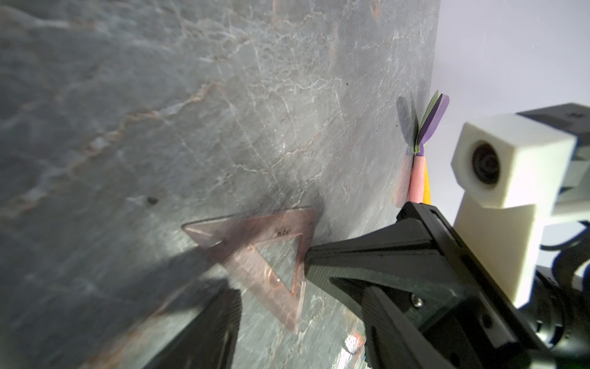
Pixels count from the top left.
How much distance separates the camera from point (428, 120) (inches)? Roughly 13.5 inches
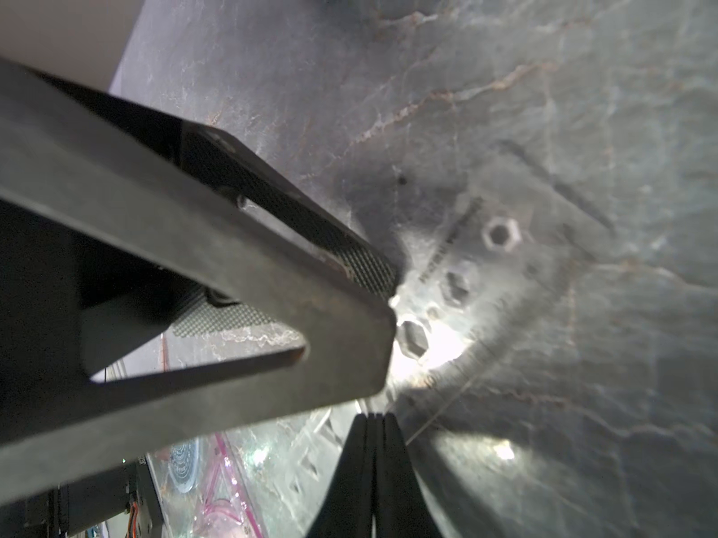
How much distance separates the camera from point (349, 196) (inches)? Roughly 4.5 inches
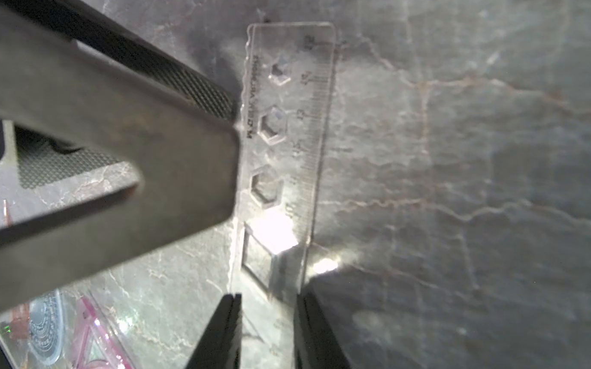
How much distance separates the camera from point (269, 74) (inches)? Roughly 3.7 inches
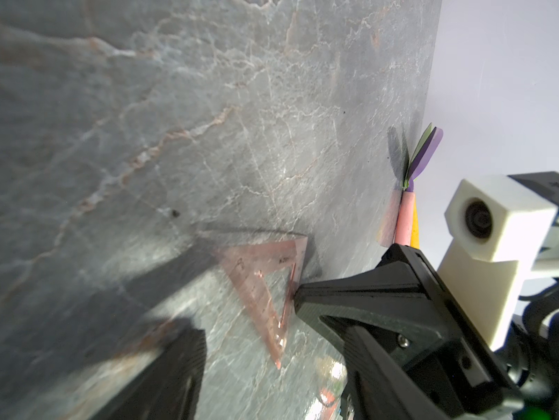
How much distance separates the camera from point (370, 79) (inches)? Roughly 7.8 inches
